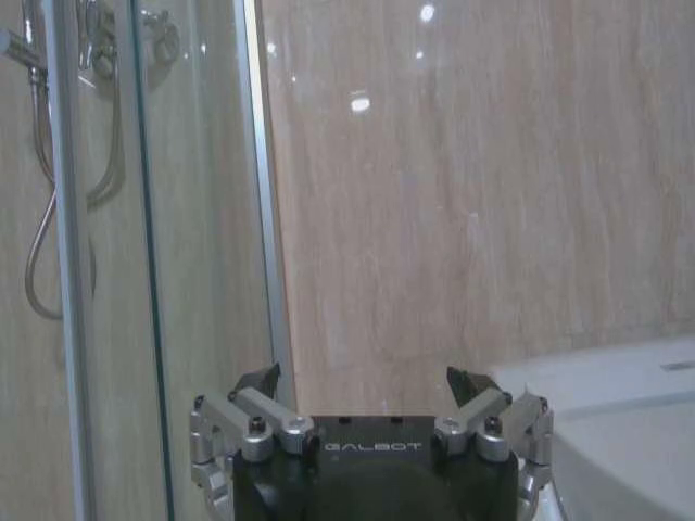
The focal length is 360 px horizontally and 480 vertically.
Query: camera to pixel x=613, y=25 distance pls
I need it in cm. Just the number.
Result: 57.5
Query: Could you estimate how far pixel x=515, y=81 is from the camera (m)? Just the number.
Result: 0.587
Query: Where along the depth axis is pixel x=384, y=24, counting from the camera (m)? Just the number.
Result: 0.622
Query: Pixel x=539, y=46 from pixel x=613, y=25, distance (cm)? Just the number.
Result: 12.0
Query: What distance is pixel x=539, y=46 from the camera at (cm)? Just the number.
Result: 58.6
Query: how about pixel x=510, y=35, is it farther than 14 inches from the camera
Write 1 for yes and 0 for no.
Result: 1
